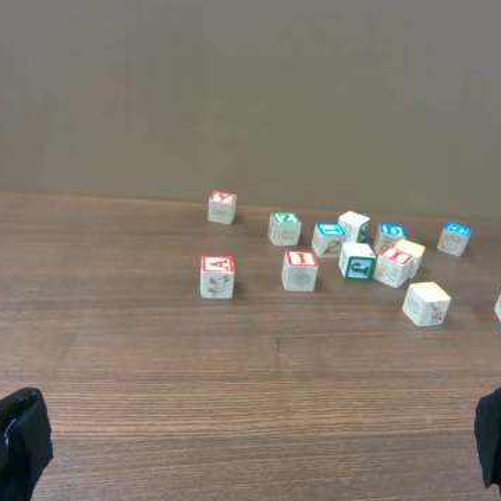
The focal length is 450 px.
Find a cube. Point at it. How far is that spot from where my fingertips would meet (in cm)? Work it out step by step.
Where the fingertips would meet: at (267, 411), depth ~ 9.5 cm
Cube: at (426, 304), depth ~ 42.0 cm
Ahead = object depth - fingertip depth = 42.0 - 9.5 = 32.5 cm
Right of the fingertips ~ 14.4 cm
Down from the fingertips ~ 1.5 cm
Straight-line distance = sqrt(ahead**2 + right**2 + down**2) = sqrt(32.5**2 + 14.4**2 + 1.5**2) = 35.6 cm
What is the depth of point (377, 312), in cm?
44.3
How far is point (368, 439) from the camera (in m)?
0.308
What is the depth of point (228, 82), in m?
0.553
